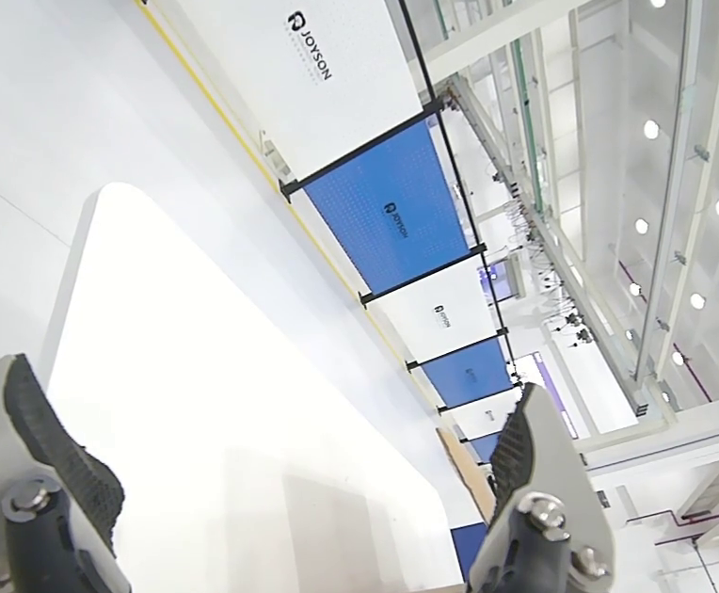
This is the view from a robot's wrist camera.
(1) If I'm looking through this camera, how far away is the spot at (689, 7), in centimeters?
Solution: Close to 372.4 cm.
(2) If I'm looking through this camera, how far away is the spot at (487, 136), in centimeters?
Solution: Close to 708.4 cm.
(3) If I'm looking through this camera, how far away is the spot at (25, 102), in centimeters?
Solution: Close to 118.9 cm.
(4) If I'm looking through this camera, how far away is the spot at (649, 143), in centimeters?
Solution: Close to 551.4 cm.
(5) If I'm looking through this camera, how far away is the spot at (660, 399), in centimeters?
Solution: Close to 639.0 cm.
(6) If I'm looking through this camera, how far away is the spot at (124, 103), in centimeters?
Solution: Close to 169.1 cm.
